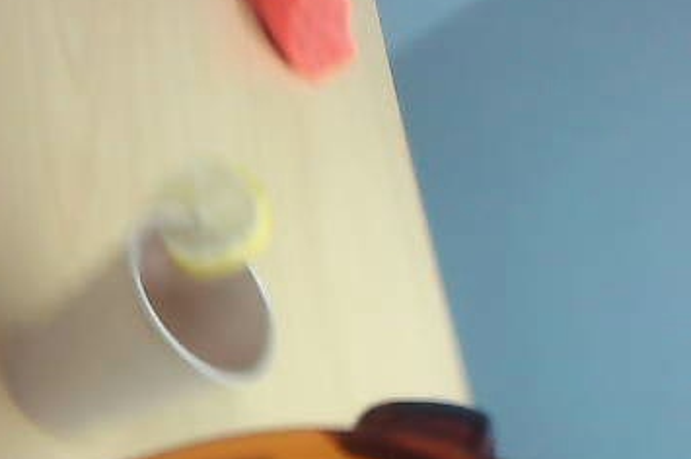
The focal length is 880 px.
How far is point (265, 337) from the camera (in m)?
0.383
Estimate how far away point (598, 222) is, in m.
2.032
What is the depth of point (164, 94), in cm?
55.3
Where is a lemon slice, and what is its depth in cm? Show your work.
Position in the image: (213, 218)
Endpoints: (163, 242), (265, 197)
Size in pixels = sqrt((265 - 163)^2 + (242 - 197)^2) = 111 px
Physical size ≈ 4.5 cm
Depth = focal length * physical size / size in pixels = 880 * 4.5 / 111 = 35.7 cm
